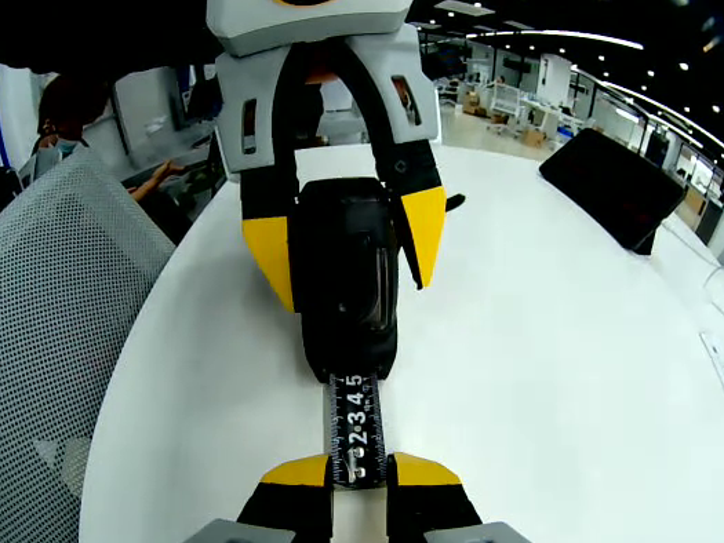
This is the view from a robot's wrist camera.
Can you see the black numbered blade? yes
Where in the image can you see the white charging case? white charging case not visible
